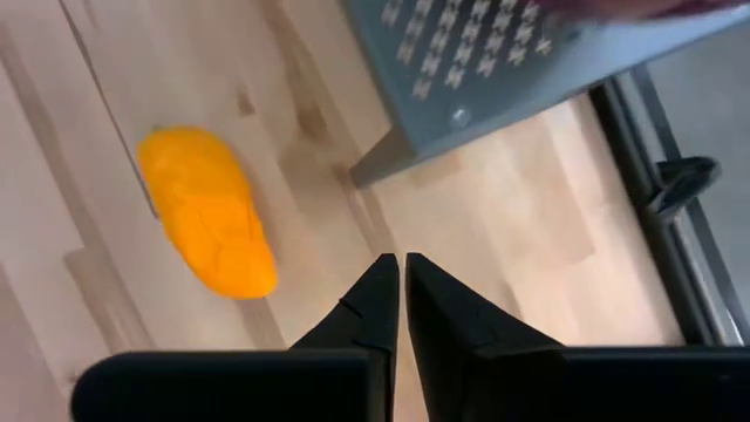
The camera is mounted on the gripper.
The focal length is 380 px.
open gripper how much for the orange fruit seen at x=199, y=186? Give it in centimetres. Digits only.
5.0
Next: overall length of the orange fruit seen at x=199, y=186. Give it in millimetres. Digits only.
106
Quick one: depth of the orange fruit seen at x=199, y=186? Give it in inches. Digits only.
8.4
